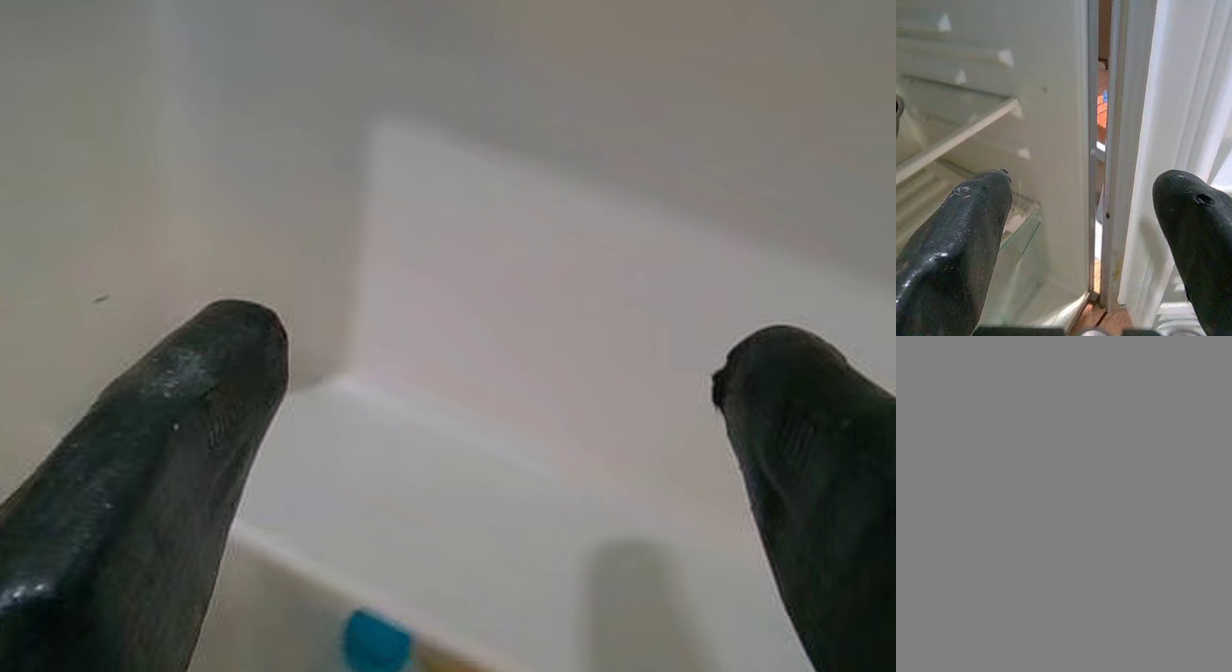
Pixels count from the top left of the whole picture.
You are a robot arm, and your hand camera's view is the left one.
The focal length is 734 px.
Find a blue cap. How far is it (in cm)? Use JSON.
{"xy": [376, 648], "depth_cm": 33.5}
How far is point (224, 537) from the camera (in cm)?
8.4
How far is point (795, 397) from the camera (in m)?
0.084
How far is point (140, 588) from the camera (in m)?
0.064
